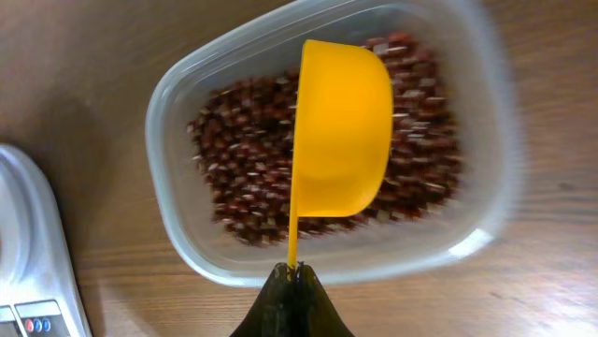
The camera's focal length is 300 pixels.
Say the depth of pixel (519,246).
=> approx. 16.7 cm
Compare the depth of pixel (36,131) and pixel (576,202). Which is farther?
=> pixel (36,131)
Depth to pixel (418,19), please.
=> approx. 12.9 cm
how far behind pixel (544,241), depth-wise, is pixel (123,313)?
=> approx. 11.5 cm
